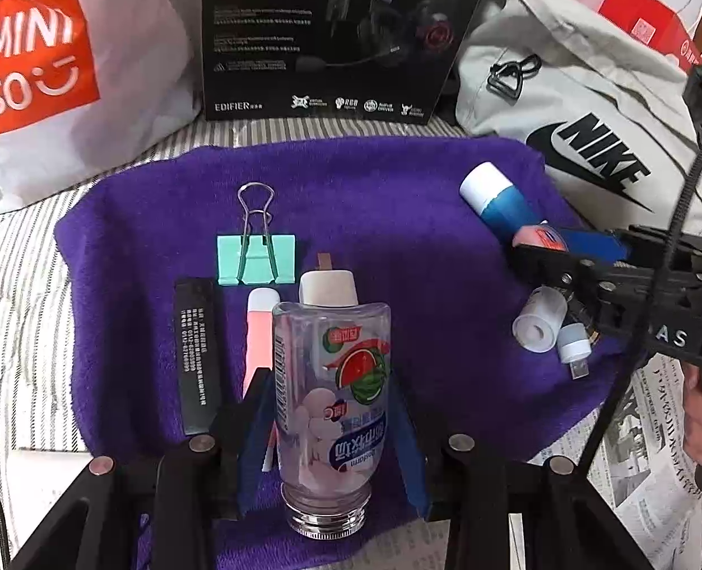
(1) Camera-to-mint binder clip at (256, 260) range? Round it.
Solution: 0.18 m
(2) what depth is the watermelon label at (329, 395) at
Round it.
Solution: 0.09 m
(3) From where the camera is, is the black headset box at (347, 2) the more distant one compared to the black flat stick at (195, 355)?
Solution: yes
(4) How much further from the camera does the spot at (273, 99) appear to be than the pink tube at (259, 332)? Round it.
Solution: 0.09 m
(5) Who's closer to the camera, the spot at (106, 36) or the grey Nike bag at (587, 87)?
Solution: the spot at (106, 36)
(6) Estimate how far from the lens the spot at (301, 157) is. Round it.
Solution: 0.20 m
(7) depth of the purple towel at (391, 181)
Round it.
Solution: 0.24 m
